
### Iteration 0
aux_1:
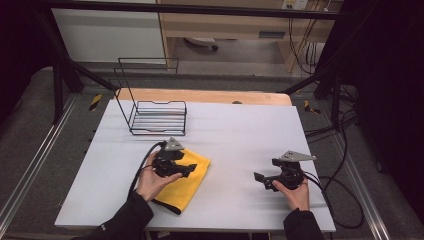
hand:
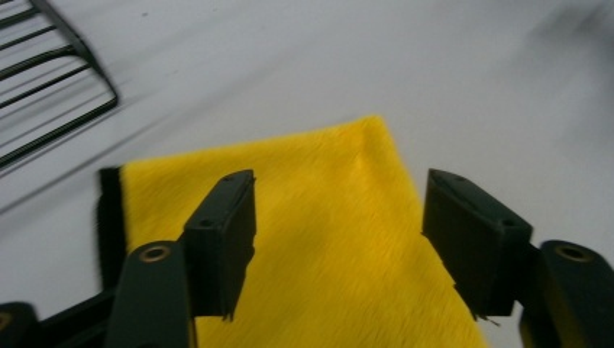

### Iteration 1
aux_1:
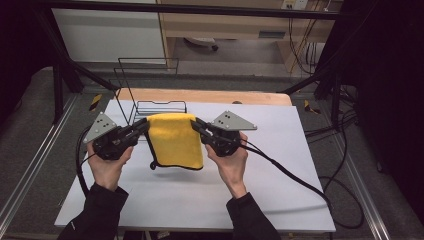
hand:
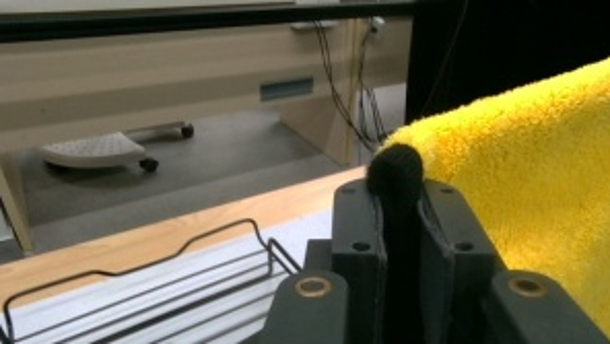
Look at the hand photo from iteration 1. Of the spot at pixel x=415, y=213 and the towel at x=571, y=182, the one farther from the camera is the towel at x=571, y=182.
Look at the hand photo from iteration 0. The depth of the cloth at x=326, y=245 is 159 millimeters.
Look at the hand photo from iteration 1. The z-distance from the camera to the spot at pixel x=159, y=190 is 1720 millimeters.
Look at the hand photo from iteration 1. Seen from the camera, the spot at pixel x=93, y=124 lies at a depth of 1380 millimeters.
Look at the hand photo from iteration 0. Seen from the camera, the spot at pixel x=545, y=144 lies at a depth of 204 millimeters.
